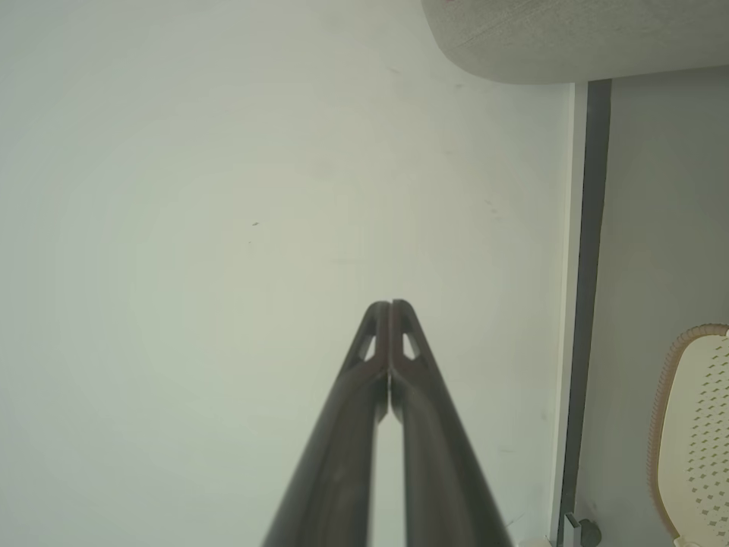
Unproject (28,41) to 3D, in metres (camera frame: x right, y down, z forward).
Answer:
(-0.405, -0.280, 0.489)

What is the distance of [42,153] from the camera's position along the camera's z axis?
53.3cm

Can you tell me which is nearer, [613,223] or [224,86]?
[224,86]

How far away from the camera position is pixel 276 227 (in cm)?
59.1

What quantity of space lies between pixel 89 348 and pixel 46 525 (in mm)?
434

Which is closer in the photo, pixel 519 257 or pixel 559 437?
pixel 519 257

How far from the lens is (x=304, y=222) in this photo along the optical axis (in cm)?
59.0

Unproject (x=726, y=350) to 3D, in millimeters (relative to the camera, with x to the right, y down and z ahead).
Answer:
(379, 79, 341)

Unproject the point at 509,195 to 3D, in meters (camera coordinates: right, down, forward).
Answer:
(0.237, -0.127, 0.597)

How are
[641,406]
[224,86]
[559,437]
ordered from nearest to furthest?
1. [224,86]
2. [641,406]
3. [559,437]

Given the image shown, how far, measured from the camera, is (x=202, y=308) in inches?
24.69

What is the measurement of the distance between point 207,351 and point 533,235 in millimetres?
592

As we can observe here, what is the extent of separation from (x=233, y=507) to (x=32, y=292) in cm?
55.0

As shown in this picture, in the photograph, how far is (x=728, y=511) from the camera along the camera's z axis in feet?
1.21

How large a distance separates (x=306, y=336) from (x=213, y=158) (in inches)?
12.11

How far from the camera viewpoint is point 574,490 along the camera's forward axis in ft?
2.75

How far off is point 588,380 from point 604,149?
0.47 metres

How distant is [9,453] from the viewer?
672 mm

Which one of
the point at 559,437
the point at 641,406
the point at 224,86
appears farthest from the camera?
the point at 559,437

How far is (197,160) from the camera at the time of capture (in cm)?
55.2

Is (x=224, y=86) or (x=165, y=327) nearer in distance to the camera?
(x=224, y=86)

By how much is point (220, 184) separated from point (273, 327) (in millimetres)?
239

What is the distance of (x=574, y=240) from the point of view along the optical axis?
0.63 m
